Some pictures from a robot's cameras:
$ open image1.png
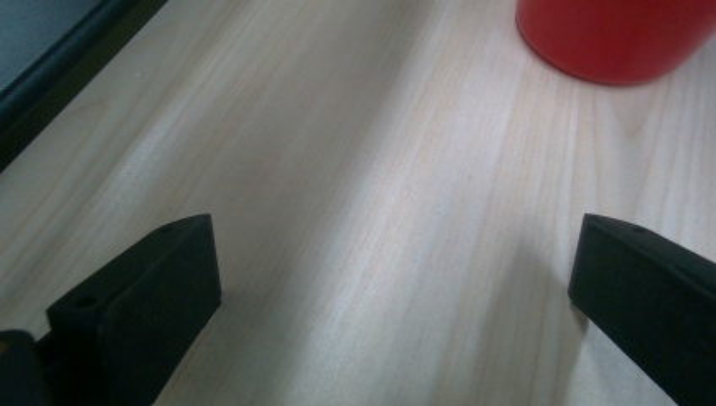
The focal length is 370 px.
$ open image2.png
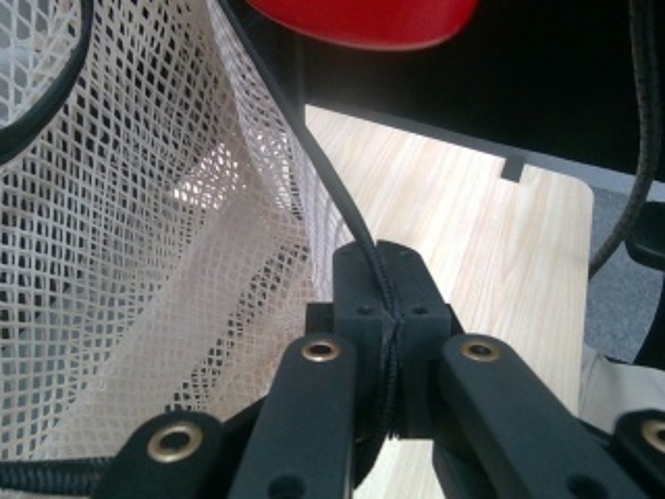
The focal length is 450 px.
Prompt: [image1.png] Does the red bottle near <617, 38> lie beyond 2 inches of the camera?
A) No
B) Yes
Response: B)

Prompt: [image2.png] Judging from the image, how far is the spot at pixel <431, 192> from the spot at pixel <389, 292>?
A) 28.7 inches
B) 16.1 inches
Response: B)

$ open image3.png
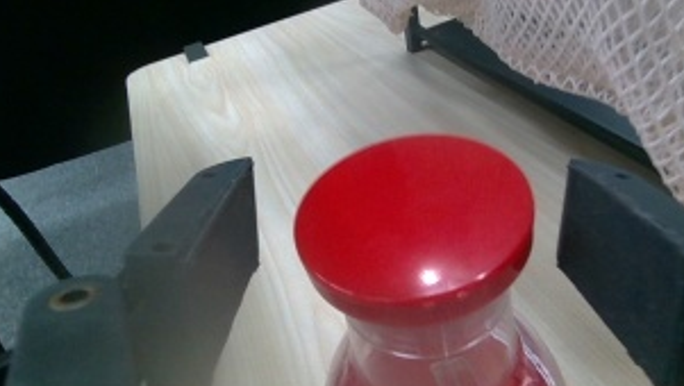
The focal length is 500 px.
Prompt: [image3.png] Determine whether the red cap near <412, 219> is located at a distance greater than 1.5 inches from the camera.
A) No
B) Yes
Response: B)

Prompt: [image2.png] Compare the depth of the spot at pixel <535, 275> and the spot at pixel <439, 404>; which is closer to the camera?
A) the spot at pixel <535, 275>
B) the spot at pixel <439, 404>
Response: B)

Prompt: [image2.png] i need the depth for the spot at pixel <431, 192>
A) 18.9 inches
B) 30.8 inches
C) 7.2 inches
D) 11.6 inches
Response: A)

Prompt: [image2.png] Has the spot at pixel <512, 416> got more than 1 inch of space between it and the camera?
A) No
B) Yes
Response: B)

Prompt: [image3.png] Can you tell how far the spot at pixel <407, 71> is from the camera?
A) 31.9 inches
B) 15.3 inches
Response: B)

